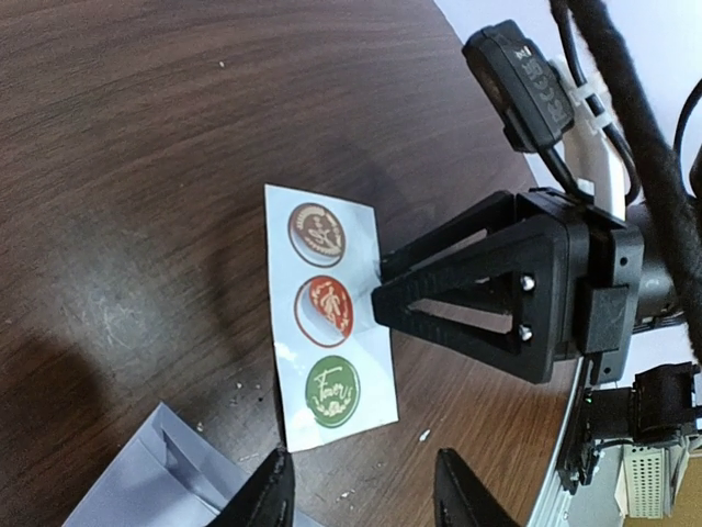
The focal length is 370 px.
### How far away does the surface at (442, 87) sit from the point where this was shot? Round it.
roughly 12 in

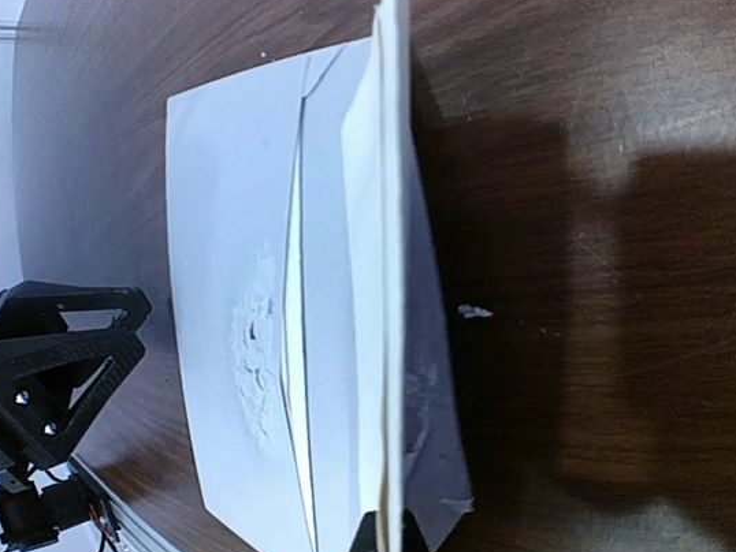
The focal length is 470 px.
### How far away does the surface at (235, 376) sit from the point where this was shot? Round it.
roughly 7 in

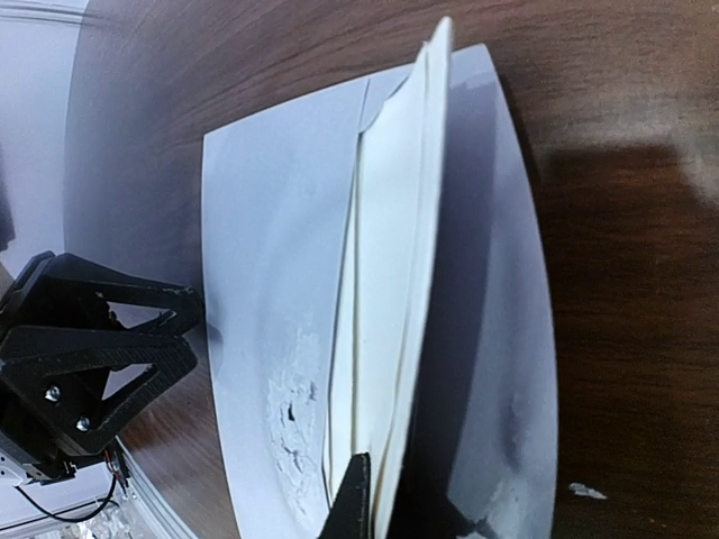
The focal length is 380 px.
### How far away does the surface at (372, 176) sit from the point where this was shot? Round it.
roughly 3 in

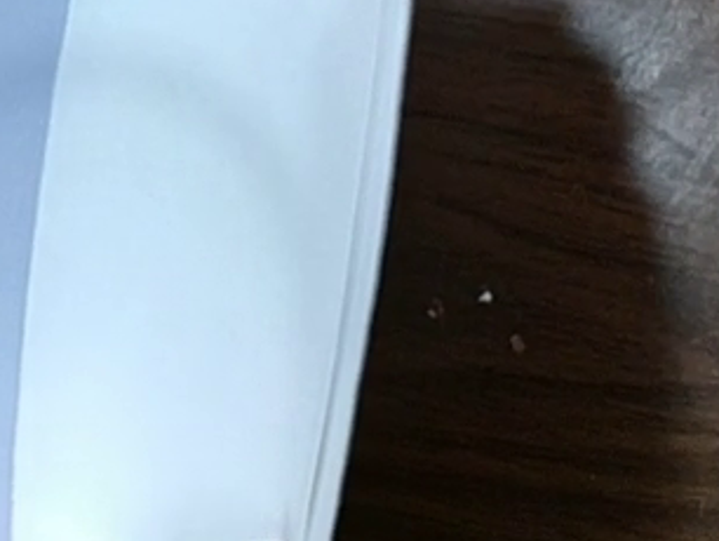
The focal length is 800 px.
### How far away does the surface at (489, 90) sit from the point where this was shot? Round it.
roughly 4 in

